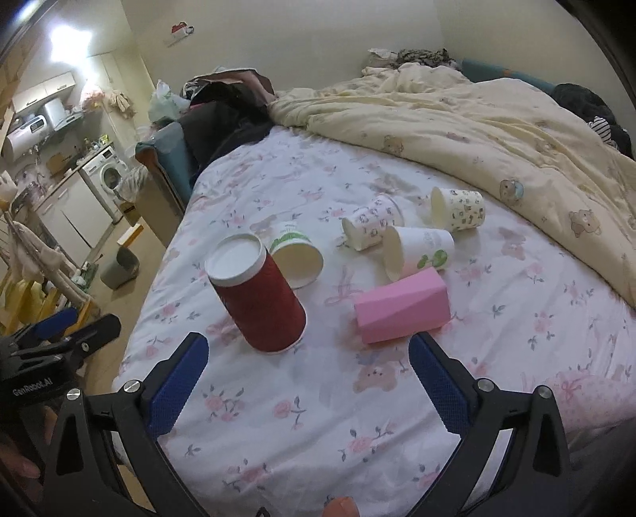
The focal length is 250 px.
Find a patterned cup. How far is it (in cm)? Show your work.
Pixel: (372, 223)
Edge pixels: (361, 207), (381, 239)
Size in the image = √((381 - 361)² + (239 - 207)²) = 38 px
True size ≈ 5.3 cm
Distance from the camera = focal length · true size / size in the image = 250 · 5.3 / 38 = 34.9 cm
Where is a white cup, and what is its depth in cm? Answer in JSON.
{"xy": [417, 249], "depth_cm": 26.4}
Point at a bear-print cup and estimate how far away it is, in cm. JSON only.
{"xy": [459, 209], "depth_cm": 28.1}
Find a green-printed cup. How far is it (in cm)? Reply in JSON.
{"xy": [296, 255], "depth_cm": 30.8}
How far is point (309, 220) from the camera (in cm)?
43.3
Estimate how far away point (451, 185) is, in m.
0.389
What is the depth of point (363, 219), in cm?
32.0
